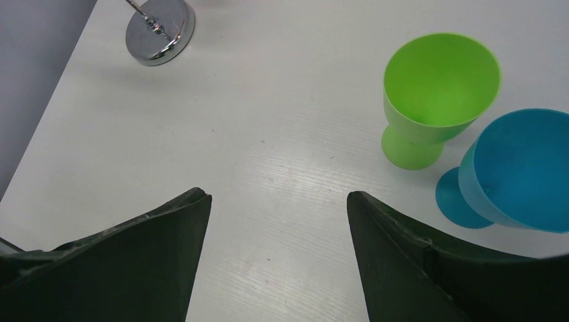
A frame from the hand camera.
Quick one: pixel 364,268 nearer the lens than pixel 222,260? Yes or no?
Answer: Yes.
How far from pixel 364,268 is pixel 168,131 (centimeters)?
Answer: 45.3
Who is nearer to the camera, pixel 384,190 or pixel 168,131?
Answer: pixel 384,190
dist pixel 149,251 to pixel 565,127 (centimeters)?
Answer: 27.2
